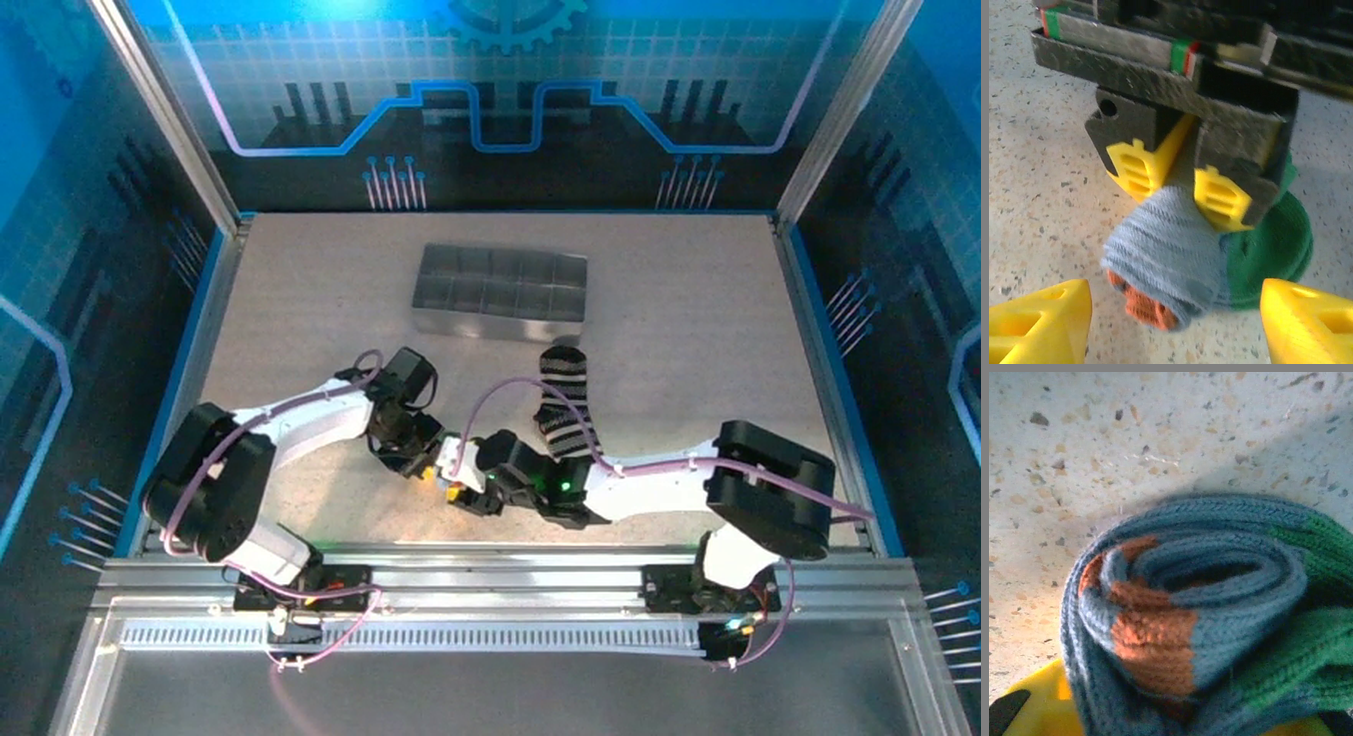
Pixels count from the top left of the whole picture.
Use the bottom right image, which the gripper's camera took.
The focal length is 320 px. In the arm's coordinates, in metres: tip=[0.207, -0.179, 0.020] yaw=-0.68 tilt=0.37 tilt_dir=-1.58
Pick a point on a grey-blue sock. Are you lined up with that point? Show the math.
Grey-blue sock: at (1227, 616)
Spot straight below the gripper: (1157, 617)
Offset right in the image ≈ 0.008 m
Offset up in the image ≈ 0.040 m
Image right, in the arm's axes = (cos(yaw), sin(yaw)) = (cos(-0.68), sin(-0.68)) = (0.778, -0.629)
Image up, in the arm's axes = (-sin(yaw), cos(yaw)) = (0.629, 0.778)
Move = offset right × image right + offset up × image up = 0.008 × (0.778, -0.629) + 0.040 × (0.629, 0.778) = (0.031, 0.026) m
New position = tip + move = (0.207, -0.179) + (0.031, 0.026) = (0.238, -0.153) m
Length of the move = √(0.031² + 0.026²) = 0.040 m
Lined up (within 0.02 m)? 0.040 ≥ 0.02, so no
